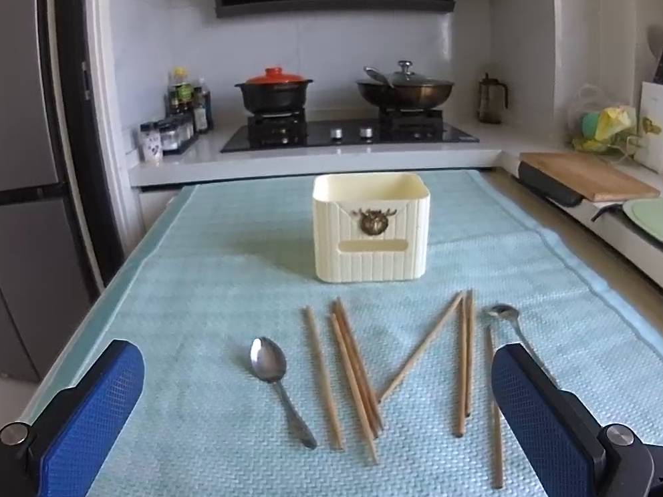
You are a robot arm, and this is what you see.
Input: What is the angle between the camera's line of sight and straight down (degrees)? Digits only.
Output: 63
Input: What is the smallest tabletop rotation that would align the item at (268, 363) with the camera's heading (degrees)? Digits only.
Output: 31
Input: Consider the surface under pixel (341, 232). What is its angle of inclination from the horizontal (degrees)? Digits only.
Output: 89
